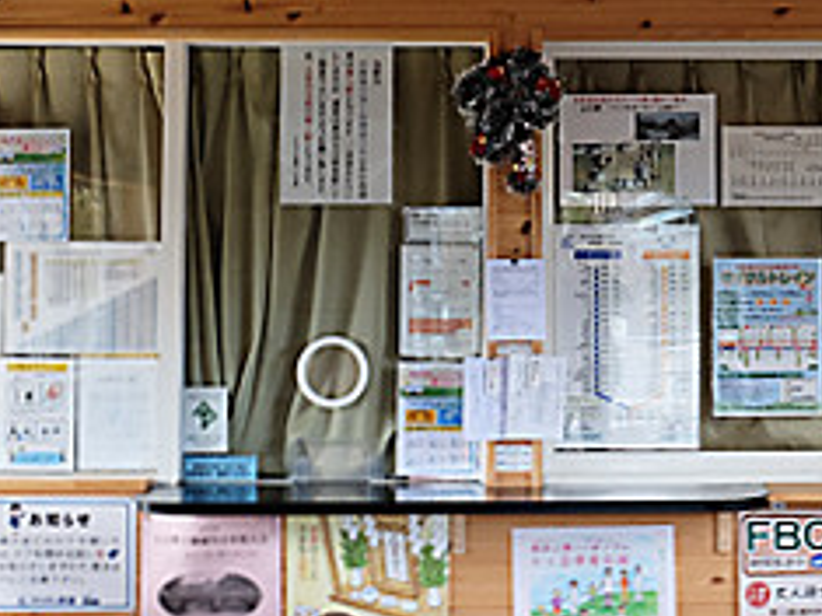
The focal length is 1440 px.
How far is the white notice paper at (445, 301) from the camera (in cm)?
405.1
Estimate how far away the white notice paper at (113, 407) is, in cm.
403.9
